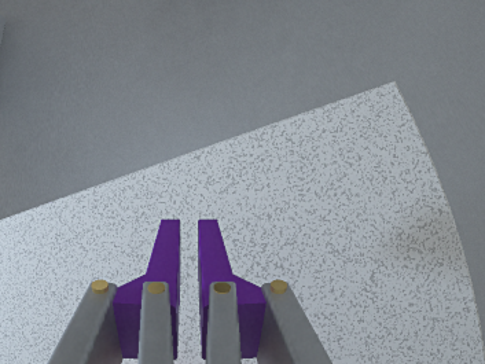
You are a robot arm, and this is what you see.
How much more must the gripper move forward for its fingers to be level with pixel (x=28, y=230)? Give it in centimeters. 9.6 centimetres forward.
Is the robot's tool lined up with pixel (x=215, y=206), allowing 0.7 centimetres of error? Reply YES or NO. NO
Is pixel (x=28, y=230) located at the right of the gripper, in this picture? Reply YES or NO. NO
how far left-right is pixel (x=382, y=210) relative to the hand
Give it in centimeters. About 9.9 centimetres to the right.
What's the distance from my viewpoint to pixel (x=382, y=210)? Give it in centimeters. Approximately 15.4 centimetres.
